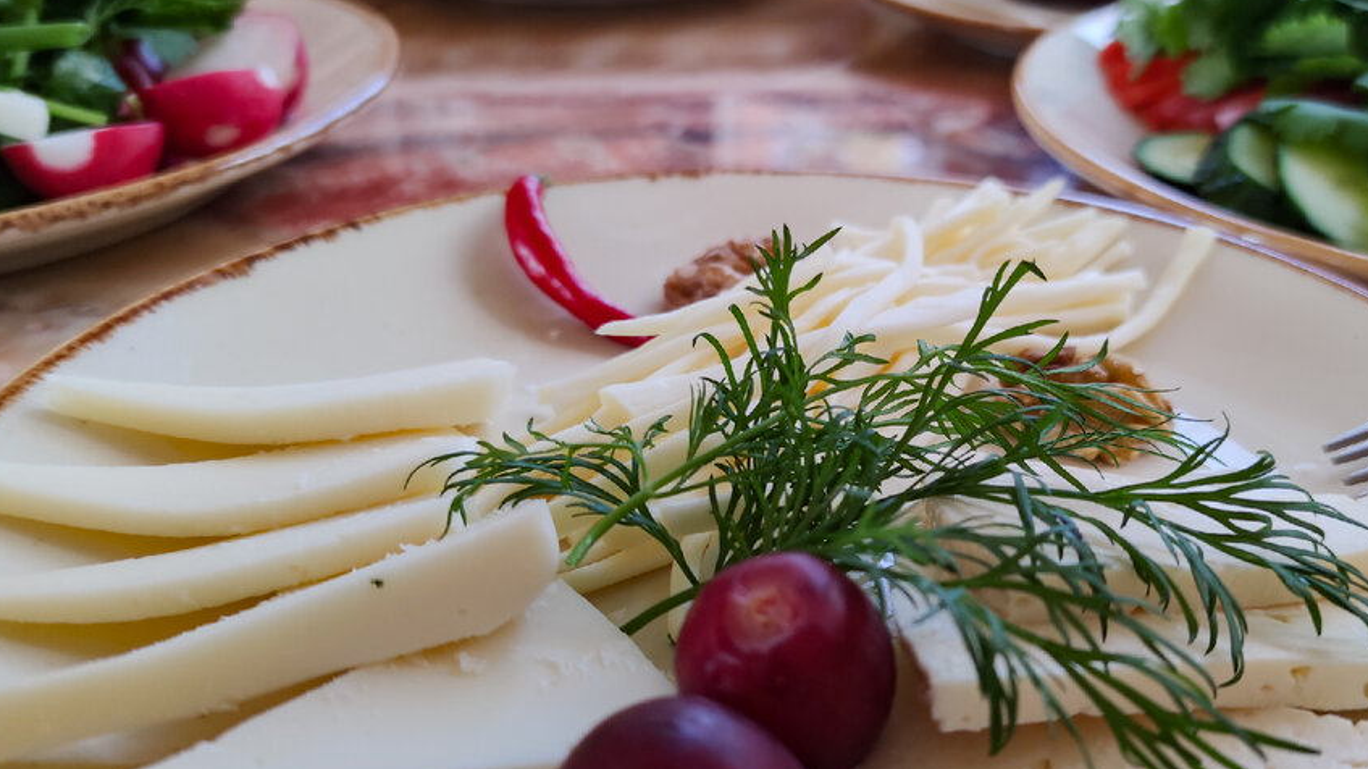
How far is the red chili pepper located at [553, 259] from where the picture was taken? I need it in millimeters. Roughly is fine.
296 millimetres
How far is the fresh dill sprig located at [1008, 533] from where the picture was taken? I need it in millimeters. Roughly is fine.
193 millimetres
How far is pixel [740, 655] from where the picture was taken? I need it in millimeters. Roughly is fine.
182 millimetres
